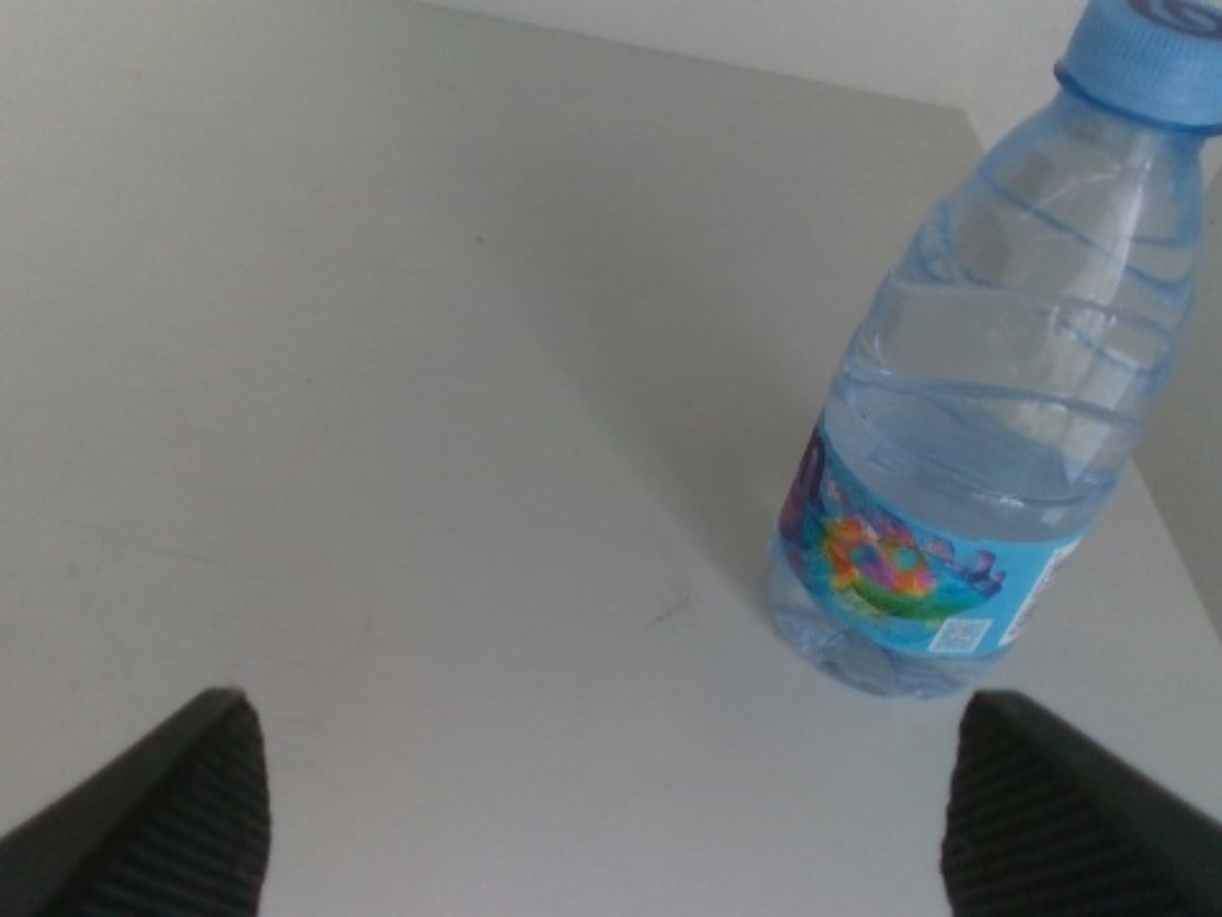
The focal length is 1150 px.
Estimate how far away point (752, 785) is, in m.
0.267
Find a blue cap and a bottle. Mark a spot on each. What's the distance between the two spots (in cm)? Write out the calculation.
Blue cap: at (1162, 59), depth ≈ 19.7 cm
Bottle: at (1009, 355), depth ≈ 22.9 cm
Offset across the image ≈ 4.9 cm
Depth offset = 22.9 - 19.7 = 3.2 cm
Total distance = √(offset across the image² + depth offset²) = √(4.9² + 3.2²) = 5.9 cm
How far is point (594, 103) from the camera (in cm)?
52.9
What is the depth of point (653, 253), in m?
0.437
